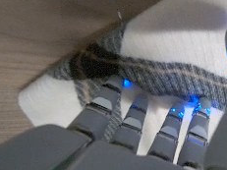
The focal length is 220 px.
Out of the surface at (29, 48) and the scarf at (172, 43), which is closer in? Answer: the scarf at (172, 43)
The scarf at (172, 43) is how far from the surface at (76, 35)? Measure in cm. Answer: approximately 7.4 centimetres
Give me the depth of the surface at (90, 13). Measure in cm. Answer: approximately 16.9 centimetres
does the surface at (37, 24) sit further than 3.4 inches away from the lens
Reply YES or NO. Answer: YES
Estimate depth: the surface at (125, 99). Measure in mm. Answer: approximately 189 millimetres
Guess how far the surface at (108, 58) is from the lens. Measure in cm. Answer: approximately 17.4 centimetres
